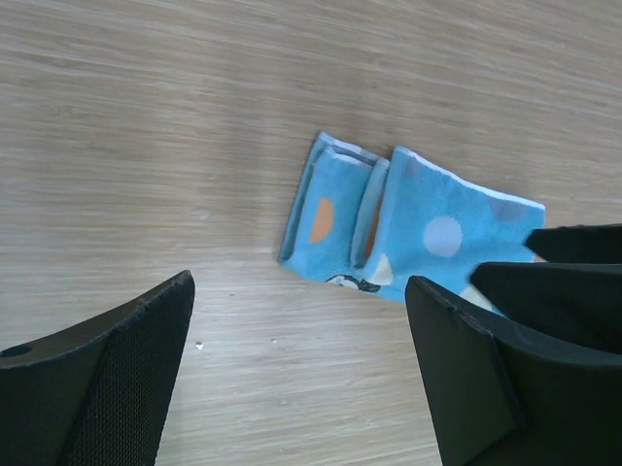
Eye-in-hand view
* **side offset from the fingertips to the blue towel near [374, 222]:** right 6.4 centimetres
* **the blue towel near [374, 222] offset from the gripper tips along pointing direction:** 15.6 centimetres
